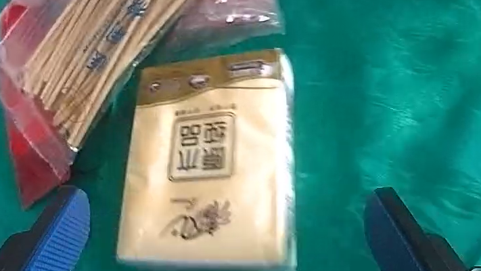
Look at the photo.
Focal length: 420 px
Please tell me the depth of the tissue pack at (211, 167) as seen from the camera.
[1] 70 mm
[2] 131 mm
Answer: 2
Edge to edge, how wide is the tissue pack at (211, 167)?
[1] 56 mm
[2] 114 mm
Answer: 1
